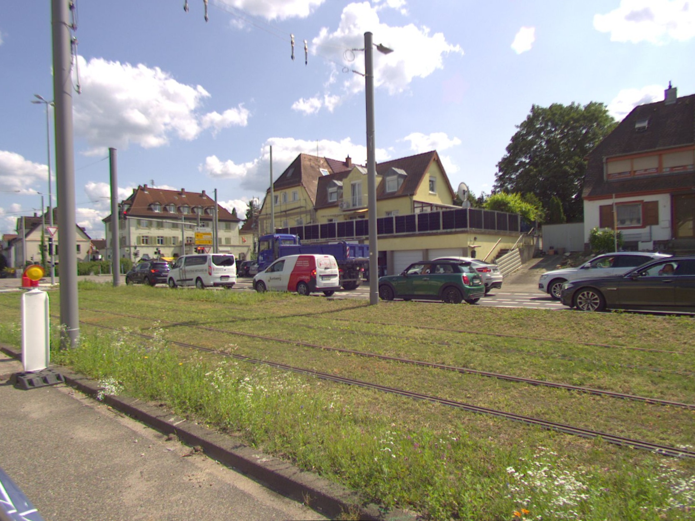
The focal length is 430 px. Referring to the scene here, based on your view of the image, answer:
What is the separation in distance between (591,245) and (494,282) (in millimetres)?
9535

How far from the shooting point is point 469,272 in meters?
14.5

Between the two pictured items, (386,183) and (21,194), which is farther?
(386,183)

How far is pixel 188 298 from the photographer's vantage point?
18.7 metres

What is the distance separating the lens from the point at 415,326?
10393mm

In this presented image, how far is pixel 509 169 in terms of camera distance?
42.6 metres

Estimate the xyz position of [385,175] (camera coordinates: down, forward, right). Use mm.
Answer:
(-7361, 38558, 3356)

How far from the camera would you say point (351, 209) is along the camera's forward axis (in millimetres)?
38219

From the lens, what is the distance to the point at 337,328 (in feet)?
34.7

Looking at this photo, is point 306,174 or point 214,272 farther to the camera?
point 306,174

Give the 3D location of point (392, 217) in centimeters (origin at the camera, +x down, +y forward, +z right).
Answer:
(-344, 3584, 372)

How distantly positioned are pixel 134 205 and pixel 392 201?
200 feet

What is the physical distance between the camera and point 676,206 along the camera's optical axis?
960 inches

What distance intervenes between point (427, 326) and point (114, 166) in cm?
2436

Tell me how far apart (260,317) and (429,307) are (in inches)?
198

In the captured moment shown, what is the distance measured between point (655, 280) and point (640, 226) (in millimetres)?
17698

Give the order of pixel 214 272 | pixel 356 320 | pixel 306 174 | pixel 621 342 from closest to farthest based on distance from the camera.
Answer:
pixel 621 342, pixel 356 320, pixel 214 272, pixel 306 174

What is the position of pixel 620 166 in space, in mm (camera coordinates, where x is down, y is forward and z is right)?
(-5505, 26423, 16361)

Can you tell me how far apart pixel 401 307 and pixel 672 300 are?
6.65 metres

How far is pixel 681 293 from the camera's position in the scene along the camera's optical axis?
10145mm

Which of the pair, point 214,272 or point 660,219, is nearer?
point 214,272

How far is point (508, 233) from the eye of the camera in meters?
29.6

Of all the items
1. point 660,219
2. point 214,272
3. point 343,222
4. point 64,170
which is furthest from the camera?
point 343,222
